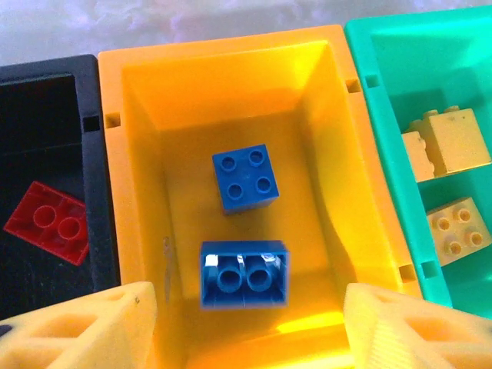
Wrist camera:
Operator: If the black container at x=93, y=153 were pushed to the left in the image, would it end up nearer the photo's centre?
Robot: no
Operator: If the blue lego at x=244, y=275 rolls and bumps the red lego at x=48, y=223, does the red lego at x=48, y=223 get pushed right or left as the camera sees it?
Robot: left
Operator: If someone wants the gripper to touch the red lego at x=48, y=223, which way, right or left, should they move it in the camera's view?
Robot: left
